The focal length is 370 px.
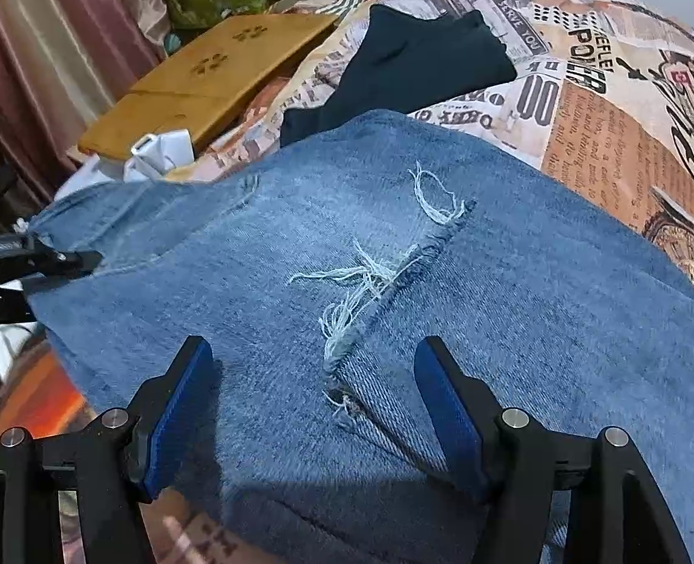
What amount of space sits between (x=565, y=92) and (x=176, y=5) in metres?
1.757

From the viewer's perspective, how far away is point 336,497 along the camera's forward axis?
0.098m

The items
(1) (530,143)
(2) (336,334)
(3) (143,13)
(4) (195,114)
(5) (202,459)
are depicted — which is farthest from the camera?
(3) (143,13)

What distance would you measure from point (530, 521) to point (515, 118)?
271 mm

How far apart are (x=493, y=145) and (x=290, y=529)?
9.03 inches

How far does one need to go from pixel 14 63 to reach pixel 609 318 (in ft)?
5.489

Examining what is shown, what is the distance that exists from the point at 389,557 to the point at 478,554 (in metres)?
0.054

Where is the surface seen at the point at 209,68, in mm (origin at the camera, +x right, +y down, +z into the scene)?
(-255, -405, 591)

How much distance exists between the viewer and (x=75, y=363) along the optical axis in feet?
0.456

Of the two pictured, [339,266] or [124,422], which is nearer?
[124,422]

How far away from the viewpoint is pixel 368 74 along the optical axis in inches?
16.11

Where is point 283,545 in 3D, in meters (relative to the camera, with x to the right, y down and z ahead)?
(-0.016, 0.079, 0.090)

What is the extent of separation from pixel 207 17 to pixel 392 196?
164.2 cm

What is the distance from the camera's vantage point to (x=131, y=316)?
6.02 inches

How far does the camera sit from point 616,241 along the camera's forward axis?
0.172 m

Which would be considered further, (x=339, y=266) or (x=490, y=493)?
(x=339, y=266)

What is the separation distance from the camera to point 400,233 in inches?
6.81

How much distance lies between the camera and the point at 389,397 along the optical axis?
11.6 centimetres

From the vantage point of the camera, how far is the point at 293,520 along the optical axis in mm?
94

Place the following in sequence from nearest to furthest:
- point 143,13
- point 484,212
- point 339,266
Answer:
point 339,266
point 484,212
point 143,13

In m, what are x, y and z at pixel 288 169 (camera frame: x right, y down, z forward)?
(-0.036, -0.070, 0.223)

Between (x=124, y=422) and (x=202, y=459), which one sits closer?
(x=124, y=422)

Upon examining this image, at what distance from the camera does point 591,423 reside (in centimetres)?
10.9
